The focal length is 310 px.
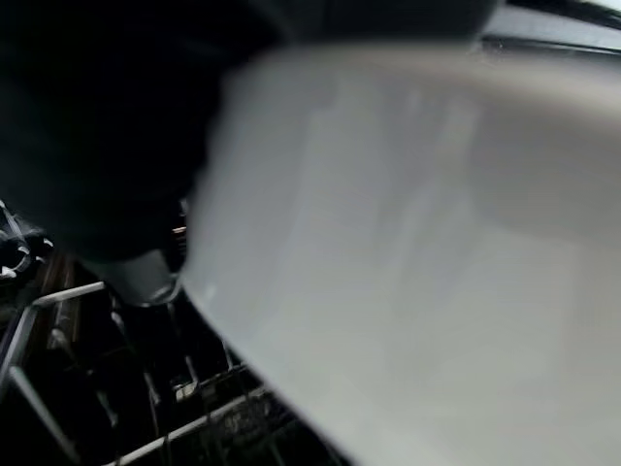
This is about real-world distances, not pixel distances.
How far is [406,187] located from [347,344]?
38 millimetres

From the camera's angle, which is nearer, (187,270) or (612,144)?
(612,144)

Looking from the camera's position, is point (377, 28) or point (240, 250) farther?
point (240, 250)

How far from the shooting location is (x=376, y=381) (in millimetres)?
74

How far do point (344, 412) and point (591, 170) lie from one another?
0.238ft

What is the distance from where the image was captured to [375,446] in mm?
78

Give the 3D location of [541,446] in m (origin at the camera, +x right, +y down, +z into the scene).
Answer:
(0.051, 0.041, 0.063)

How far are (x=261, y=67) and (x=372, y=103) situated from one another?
2.3 centimetres

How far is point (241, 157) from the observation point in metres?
0.069

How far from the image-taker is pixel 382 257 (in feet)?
0.219

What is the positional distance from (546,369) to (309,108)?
7.1 centimetres

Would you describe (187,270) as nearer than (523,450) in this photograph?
No

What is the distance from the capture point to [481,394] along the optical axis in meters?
0.067

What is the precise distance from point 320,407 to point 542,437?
4.8cm

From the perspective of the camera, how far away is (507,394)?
0.065m

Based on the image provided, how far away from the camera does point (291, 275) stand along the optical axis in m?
0.074

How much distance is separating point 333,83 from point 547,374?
7.2 cm

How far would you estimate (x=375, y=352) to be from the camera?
7.2 cm

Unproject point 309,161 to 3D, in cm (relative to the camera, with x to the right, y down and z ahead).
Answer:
(0.3, -1.9, 6.6)

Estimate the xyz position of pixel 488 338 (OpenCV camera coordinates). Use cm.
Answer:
(4.0, 1.9, 6.4)

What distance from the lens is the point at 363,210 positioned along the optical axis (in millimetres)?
66
